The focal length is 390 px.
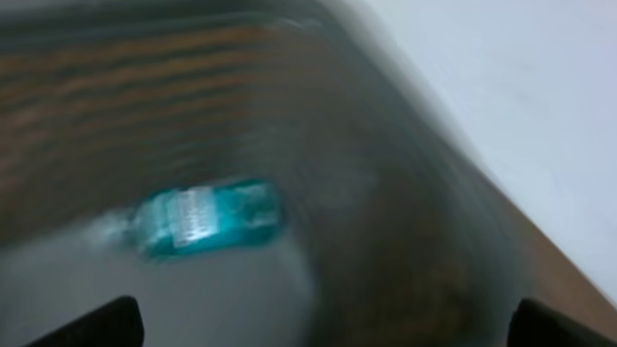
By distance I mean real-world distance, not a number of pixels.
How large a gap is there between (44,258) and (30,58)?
209mm

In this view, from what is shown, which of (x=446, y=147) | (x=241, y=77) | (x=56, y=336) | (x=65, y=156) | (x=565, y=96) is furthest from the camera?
(x=565, y=96)

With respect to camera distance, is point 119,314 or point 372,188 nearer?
point 119,314

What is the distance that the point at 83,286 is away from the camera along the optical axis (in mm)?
373

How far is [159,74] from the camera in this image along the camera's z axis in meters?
0.324

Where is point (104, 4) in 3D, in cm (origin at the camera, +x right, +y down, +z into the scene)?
(-13.6, -11.3, 26.3)

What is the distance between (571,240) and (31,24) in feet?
2.177

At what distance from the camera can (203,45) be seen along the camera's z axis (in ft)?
1.066

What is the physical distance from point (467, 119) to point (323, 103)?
0.346 m

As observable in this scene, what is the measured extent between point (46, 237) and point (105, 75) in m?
0.193

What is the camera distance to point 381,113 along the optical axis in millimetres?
309

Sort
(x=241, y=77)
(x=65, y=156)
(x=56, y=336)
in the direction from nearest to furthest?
(x=56, y=336) < (x=65, y=156) < (x=241, y=77)

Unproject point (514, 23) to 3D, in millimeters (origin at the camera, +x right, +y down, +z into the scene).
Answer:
(270, -197, 496)

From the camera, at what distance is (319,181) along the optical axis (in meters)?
0.400

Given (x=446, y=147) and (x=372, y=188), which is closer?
(x=446, y=147)

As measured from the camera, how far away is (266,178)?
471 millimetres

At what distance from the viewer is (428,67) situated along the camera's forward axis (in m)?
0.624

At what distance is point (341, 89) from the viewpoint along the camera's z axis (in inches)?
13.13

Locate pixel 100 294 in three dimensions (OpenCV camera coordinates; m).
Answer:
(-0.199, 0.116, 0.372)

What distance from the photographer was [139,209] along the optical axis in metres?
0.412

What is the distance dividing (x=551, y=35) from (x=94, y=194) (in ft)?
1.812

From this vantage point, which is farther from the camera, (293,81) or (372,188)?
(293,81)

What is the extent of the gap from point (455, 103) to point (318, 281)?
14.76 inches
